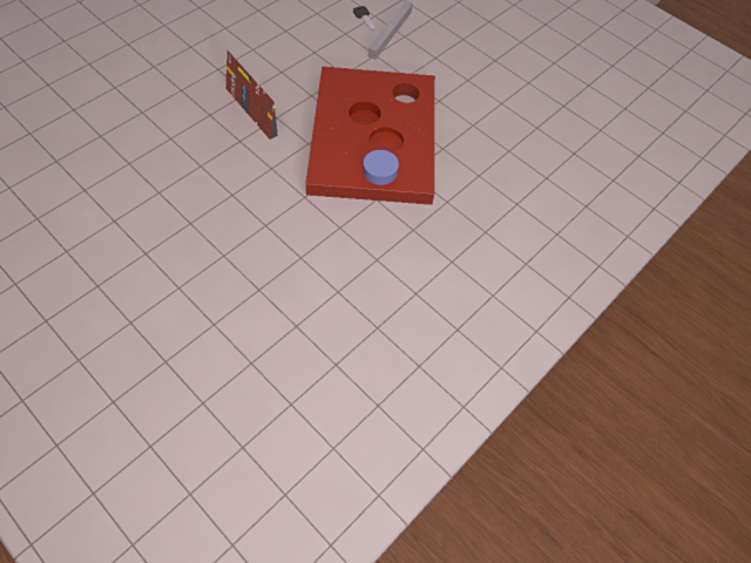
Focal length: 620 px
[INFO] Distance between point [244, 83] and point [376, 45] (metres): 0.184
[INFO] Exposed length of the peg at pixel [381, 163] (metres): 0.013
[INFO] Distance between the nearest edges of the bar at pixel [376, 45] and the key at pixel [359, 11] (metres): 0.016
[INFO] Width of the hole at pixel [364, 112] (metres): 0.038
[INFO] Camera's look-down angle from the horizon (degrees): 59
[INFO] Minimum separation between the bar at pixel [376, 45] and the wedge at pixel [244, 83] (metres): 0.168
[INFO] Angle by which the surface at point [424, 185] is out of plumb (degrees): 90
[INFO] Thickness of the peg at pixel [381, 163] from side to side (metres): 0.037
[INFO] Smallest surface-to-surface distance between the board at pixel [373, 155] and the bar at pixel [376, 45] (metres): 0.041
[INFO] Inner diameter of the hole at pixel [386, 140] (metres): 0.039
